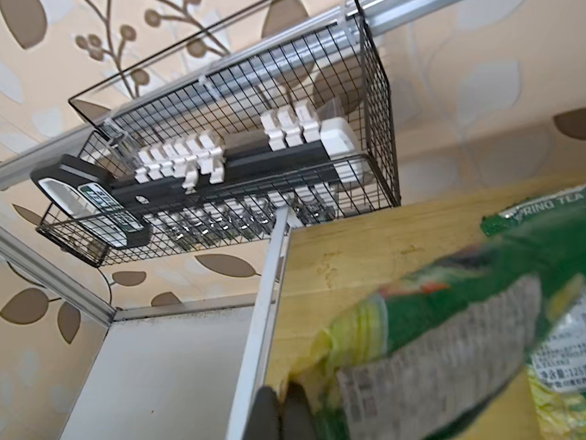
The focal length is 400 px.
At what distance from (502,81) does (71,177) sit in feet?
1.447

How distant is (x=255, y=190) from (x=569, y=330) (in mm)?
229

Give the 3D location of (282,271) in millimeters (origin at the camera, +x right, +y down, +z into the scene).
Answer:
(-8, 36, 317)

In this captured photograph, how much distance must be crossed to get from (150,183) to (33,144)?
1.219ft

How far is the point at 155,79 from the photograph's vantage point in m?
0.469

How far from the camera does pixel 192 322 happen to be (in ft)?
2.754

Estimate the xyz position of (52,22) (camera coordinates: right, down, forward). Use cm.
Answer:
(-27.8, -21.5, 43.1)

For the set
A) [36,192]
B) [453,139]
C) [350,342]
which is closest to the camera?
[350,342]

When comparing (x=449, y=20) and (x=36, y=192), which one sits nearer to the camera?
(x=449, y=20)

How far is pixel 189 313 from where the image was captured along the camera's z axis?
85.7cm

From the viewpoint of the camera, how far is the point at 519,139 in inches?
17.98

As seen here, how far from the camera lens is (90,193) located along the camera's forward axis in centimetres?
38.5

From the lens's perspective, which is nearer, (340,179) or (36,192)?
(340,179)

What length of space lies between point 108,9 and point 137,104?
0.337 feet

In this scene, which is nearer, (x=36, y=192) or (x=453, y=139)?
(x=453, y=139)

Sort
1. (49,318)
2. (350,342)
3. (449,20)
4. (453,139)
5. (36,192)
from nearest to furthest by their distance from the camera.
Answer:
(350,342) → (449,20) → (453,139) → (36,192) → (49,318)

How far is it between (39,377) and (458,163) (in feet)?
3.023

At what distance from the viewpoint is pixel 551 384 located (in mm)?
182

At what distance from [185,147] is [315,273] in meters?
0.141

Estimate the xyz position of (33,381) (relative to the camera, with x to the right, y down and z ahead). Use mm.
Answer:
(-551, 316, 857)

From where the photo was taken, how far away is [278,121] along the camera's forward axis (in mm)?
287

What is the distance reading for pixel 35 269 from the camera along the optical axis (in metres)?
0.871

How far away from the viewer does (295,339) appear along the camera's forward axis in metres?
0.278
